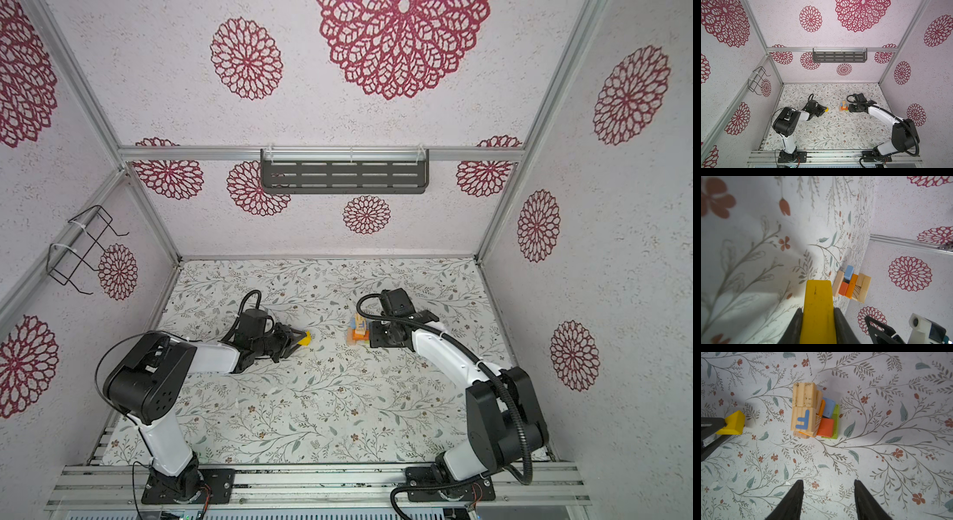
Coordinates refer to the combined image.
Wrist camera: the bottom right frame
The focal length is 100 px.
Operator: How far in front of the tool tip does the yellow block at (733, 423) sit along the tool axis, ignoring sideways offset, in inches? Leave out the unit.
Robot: 4.5
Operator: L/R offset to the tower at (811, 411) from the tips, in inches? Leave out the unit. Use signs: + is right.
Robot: -0.8
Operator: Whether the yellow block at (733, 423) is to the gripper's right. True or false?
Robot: false
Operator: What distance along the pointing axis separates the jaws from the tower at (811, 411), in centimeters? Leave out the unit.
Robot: 6.0
